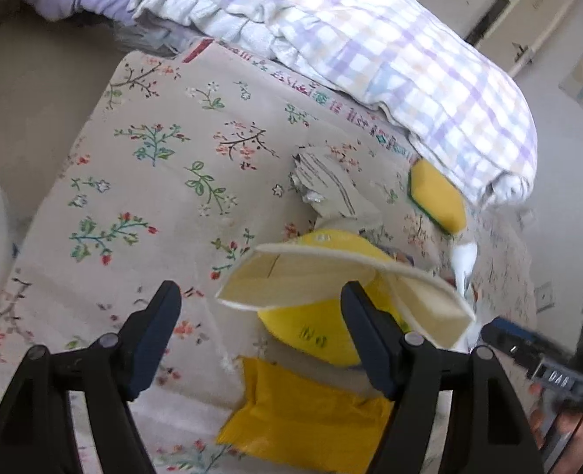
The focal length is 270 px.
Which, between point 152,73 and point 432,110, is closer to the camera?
point 152,73

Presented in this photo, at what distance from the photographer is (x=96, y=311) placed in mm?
112

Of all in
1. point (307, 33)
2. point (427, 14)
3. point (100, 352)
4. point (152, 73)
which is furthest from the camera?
point (427, 14)

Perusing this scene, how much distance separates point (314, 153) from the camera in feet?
0.721

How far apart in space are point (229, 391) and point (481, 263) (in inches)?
14.73

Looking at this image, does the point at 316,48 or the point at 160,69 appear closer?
the point at 160,69

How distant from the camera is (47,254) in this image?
10.6cm

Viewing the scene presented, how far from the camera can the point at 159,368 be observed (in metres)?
0.118

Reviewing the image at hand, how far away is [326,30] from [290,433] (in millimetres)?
367

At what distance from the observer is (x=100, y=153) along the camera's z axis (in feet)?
0.480

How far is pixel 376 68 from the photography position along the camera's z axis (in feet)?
0.833

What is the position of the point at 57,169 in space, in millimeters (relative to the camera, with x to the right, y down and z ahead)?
(-481, -132, 388)

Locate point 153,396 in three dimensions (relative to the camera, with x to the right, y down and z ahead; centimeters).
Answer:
(-6.9, 8.6, 10.9)

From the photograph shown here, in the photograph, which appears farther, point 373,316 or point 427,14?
point 427,14

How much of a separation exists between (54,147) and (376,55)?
0.638 metres

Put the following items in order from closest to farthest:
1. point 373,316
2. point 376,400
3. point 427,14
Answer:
point 373,316 < point 376,400 < point 427,14

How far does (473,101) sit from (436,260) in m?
0.207

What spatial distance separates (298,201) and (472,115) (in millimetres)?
263

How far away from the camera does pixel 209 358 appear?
13.4 cm

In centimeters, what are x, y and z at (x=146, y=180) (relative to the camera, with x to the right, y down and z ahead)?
(-9.5, -3.6, 15.6)

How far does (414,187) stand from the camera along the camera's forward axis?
0.278 metres

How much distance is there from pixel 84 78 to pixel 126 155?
0.691 metres

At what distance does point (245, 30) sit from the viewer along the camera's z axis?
0.272m
